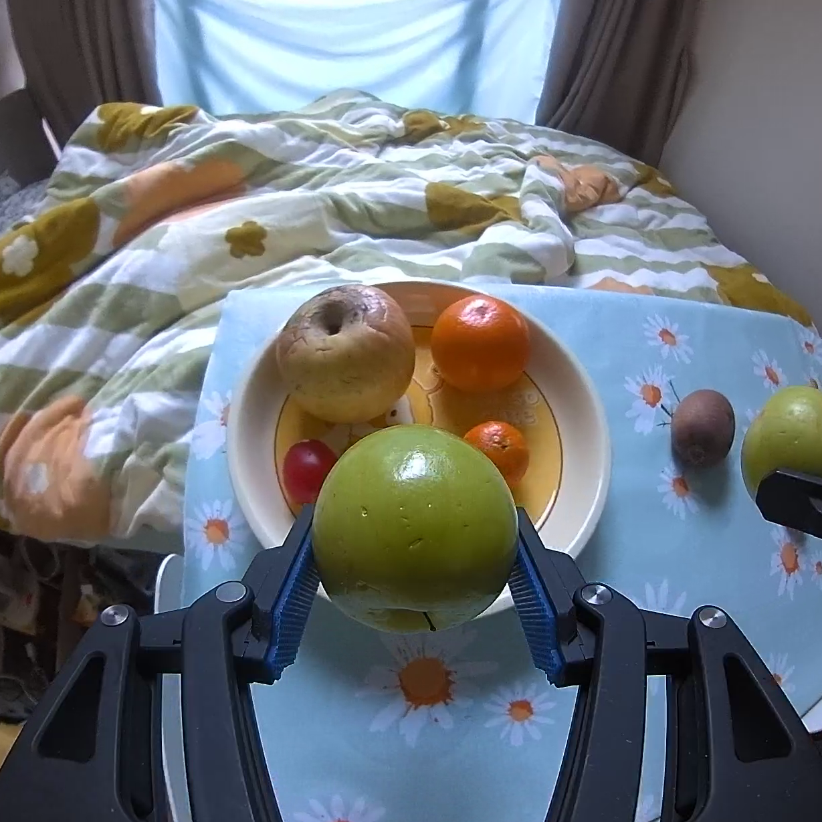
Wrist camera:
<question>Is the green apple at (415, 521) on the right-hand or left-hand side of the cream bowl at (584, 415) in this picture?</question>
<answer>left</answer>
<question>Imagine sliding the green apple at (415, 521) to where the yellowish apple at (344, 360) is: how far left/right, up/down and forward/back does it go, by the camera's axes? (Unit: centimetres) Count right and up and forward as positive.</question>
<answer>(-3.2, 4.4, 10.1)</answer>
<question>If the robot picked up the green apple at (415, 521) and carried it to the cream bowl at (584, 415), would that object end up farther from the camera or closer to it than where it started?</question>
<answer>farther</answer>
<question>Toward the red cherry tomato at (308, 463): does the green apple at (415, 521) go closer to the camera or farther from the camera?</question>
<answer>farther</answer>
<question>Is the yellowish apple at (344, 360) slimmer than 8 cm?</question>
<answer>Yes</answer>
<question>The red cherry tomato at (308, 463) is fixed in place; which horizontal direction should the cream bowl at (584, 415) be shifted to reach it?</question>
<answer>left</answer>
